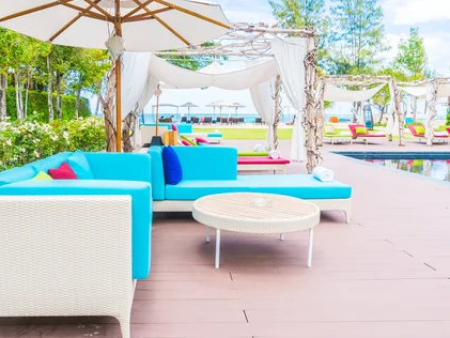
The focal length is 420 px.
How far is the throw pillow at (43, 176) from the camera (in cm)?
257.2
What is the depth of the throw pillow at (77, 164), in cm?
343.4
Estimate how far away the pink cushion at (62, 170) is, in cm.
278.9
